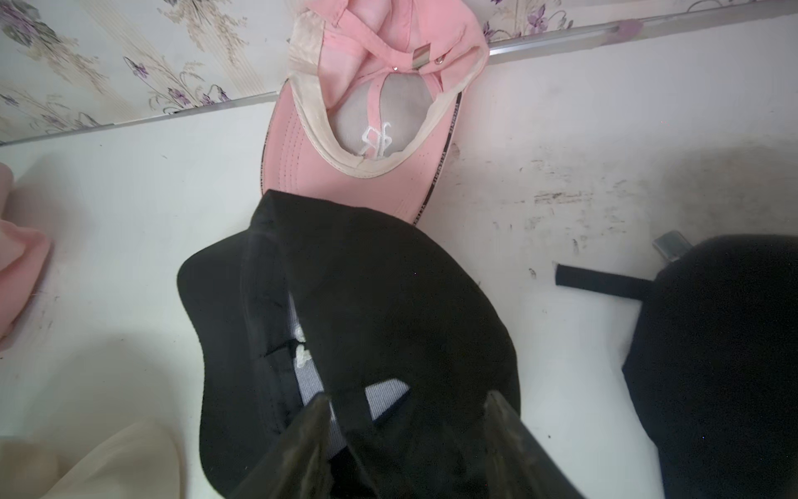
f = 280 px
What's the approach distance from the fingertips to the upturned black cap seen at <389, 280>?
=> Around 5.4 centimetres.
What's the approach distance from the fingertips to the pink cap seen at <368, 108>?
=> Around 25.4 centimetres.
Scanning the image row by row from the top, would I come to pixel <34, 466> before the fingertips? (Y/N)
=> N.
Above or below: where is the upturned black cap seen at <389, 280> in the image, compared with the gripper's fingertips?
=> Above.
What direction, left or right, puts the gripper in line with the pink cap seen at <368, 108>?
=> Left.
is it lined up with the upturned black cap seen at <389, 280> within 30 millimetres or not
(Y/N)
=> Y.
